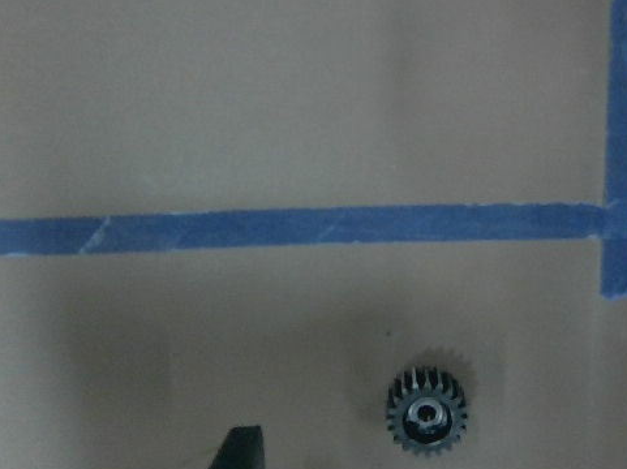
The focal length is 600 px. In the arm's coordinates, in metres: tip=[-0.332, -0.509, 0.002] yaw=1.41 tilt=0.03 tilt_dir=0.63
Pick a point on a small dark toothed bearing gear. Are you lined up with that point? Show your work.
Small dark toothed bearing gear: pixel (426, 413)
Spot straight below the gripper: (442, 427)
Offset right in the picture ≈ -0.003 m
Offset up in the picture ≈ 0.002 m
Picture right, in the arm's axes = (cos(yaw), sin(yaw)) = (cos(1.41), sin(1.41)) = (0.160, 0.987)
Picture up, in the arm's axes = (-sin(yaw), cos(yaw)) = (-0.987, 0.160)
Move = offset right · picture right + offset up · picture up = -0.003 · (0.160, 0.987) + 0.002 · (-0.987, 0.160) = (-0.002, -0.003) m
Target = tip + move = (-0.332, -0.509) + (-0.002, -0.003) = (-0.334, -0.512) m
Length of the move = √((-0.002)² + (-0.003)²) = 0.004 m
Lined up (within 0.02 m)? 0.004 < 0.02, so yes
